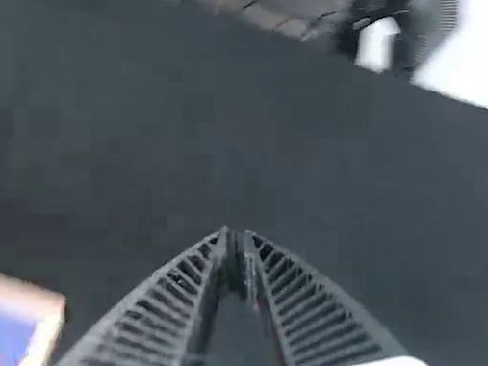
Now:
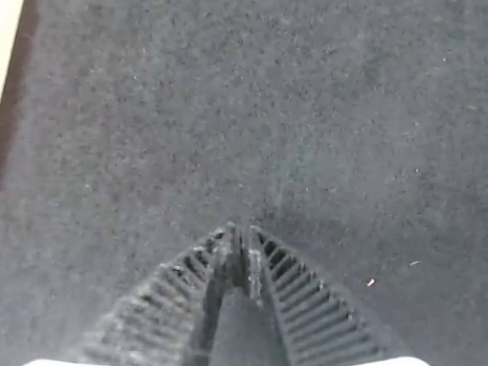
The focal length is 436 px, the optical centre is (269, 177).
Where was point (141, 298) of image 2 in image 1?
on the gripper
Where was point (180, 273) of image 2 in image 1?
on the gripper
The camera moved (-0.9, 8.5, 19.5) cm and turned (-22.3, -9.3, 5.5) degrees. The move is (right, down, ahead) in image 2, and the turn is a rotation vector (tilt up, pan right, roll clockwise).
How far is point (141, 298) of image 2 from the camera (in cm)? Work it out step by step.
In image 1: it moves with the camera, so can't triangulate
Depth ≈ 9.5 cm
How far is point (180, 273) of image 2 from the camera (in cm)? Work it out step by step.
In image 1: it moves with the camera, so can't triangulate
Depth ≈ 10.5 cm
